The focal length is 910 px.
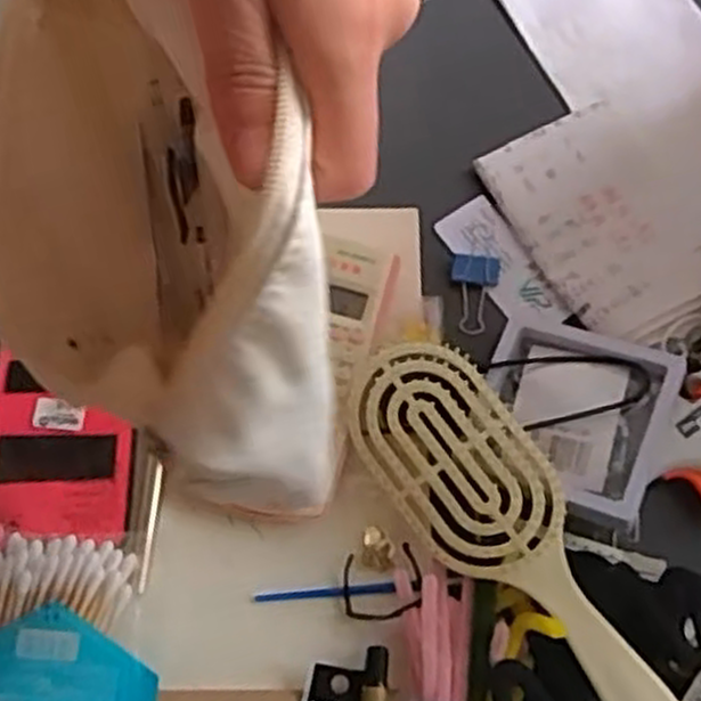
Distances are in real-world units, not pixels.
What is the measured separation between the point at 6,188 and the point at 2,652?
8.33 inches

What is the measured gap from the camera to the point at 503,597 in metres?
0.419

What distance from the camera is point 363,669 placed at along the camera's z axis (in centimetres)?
41.9

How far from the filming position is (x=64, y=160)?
13.02 inches

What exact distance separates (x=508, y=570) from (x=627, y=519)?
61mm

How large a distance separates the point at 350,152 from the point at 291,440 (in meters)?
0.083

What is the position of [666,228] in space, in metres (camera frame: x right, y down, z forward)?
(0.178, -0.068, 0.518)

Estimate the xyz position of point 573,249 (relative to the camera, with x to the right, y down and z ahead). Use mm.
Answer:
(126, -57, 516)

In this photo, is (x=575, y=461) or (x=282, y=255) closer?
(x=282, y=255)

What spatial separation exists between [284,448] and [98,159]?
5.80 inches

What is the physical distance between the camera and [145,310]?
362 mm

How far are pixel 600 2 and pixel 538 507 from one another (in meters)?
0.346

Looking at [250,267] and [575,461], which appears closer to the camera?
[250,267]

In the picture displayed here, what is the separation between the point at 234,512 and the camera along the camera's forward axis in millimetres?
449

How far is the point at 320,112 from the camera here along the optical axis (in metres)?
0.227

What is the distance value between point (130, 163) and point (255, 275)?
0.143m

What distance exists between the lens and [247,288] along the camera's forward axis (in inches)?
9.13

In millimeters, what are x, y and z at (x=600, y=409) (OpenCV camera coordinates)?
(124, 30, 455)

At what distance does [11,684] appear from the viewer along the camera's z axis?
1.292 ft

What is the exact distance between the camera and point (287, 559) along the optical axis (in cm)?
44.4
